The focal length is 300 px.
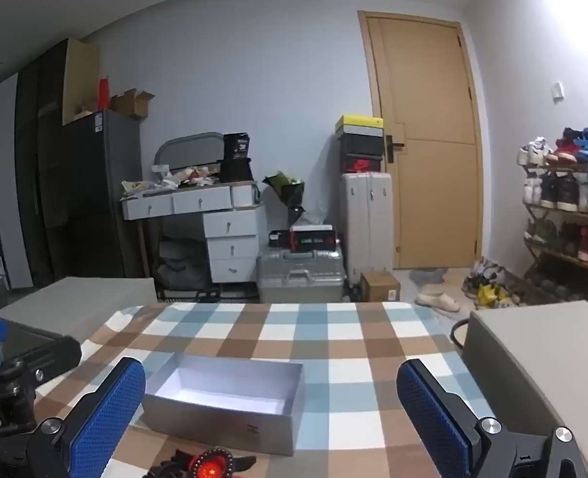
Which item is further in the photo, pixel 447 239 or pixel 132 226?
pixel 447 239

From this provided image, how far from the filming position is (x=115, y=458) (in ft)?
0.751

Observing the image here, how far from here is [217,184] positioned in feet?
5.970

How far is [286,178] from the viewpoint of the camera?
1952 millimetres

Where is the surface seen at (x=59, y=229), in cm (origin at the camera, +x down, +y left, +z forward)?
(-13.9, 194.4, 195.4)

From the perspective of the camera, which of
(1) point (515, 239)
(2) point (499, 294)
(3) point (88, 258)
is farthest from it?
(3) point (88, 258)

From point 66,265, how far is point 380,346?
2.574m

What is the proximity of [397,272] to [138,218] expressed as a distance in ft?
6.529

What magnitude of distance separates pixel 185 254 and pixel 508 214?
2.446m

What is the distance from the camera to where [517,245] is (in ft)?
5.683

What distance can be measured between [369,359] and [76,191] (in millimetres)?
2326

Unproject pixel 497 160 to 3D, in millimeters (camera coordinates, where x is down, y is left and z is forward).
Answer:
(-666, -1612, 1935)

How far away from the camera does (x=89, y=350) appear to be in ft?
1.522

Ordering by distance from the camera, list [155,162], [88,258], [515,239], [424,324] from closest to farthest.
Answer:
1. [424,324]
2. [515,239]
3. [88,258]
4. [155,162]

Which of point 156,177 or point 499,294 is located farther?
point 156,177

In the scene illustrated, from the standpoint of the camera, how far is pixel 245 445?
26.6 centimetres

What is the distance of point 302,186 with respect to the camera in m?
2.044

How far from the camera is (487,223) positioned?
2.142 meters

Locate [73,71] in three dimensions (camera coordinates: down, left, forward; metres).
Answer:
(-1.539, 1.840, 1.785)

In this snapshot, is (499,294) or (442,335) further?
(499,294)

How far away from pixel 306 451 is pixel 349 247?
1539 millimetres

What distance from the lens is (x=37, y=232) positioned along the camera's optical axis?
1995 millimetres

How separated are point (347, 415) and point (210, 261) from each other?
5.592 ft
